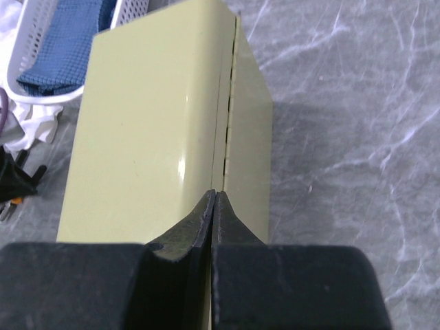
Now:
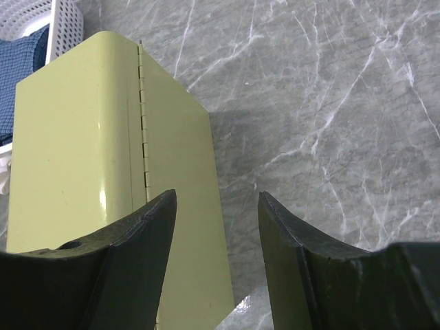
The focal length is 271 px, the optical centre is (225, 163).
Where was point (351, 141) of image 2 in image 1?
[430, 164]
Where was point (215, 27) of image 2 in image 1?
[296, 10]
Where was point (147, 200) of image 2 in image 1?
[223, 190]
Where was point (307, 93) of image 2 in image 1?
[388, 102]
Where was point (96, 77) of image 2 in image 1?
[192, 44]
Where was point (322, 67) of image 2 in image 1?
[412, 75]
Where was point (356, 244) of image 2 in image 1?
[412, 274]
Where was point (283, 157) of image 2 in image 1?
[347, 165]
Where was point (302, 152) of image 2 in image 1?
[369, 164]
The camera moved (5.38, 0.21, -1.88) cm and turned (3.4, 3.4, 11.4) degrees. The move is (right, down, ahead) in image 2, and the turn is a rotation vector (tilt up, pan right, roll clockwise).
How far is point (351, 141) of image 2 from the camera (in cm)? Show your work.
Same point in image 1: (430, 164)
Lens distortion: small
With the camera's turn undone = (430, 164) rotated by (-3.4, -3.4, -11.4) degrees = (403, 142)
Disparity in x = 403 - 351 = 52 px
Pixels from centre = 403 - 225 = 178 px
Depth = (focal length × move right - pixels from centre × move ahead) / disparity = (271 × 5.38 - 178 × (-1.88)) / 52 = (1457.98 - (-334.64)) / 52 = 1792.62 / 52 = 34.5 cm
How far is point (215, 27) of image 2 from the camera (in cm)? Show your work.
Same point in image 1: (296, 10)
Lens distortion: small
With the camera's turn undone = (296, 10) rotated by (-3.4, -3.4, -11.4) degrees = (249, 23)
Disparity in x = 249 - 215 = 34 px
Pixels from centre = 249 - 225 = 24 px
Depth = (focal length × move right - pixels from centre × move ahead) / disparity = (271 × 5.38 - 24 × (-1.88)) / 34 = (1457.98 - (-45.12)) / 34 = 1503.1 / 34 = 44.2 cm
